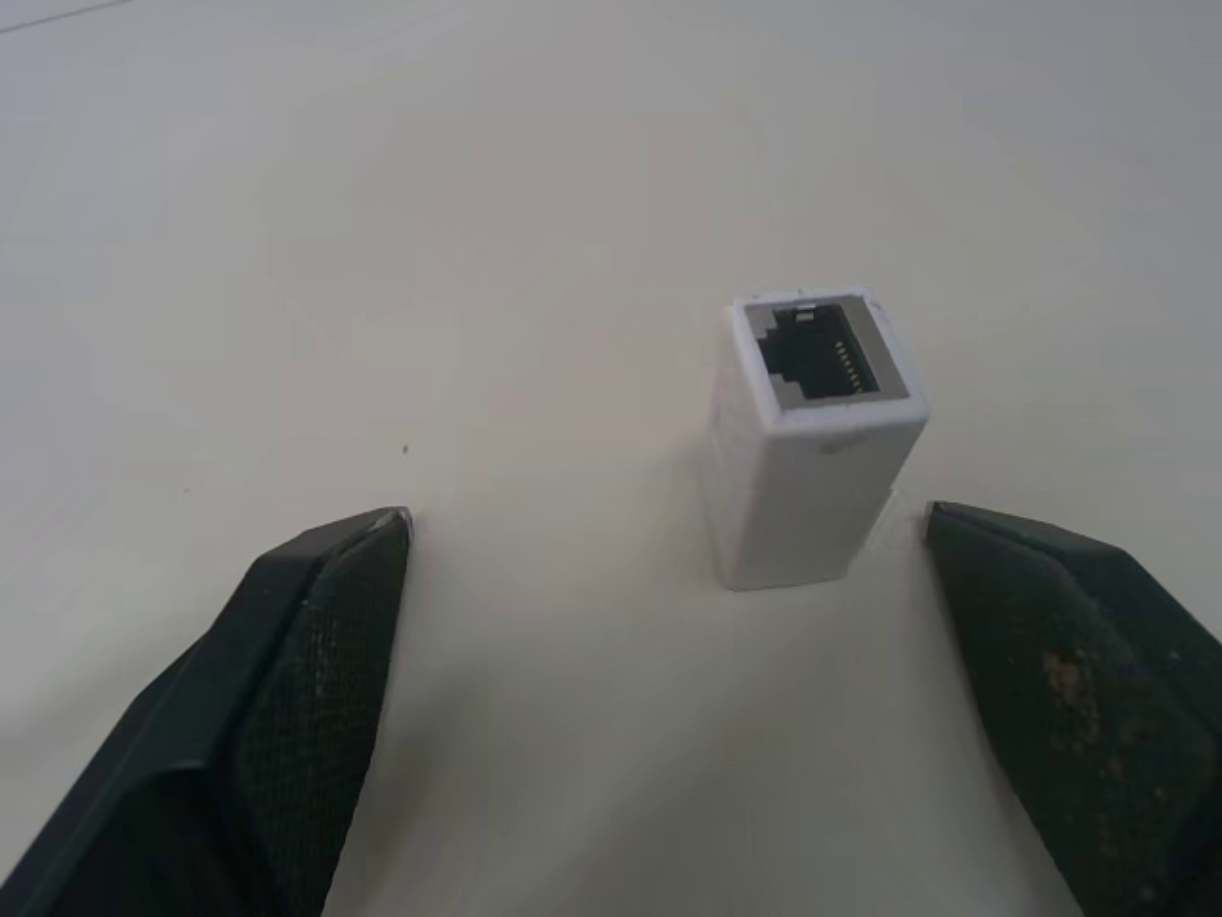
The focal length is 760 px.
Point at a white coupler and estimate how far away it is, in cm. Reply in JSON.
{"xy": [810, 436], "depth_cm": 8.0}
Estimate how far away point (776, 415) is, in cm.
8.0
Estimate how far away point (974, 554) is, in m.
0.09
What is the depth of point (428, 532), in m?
0.11
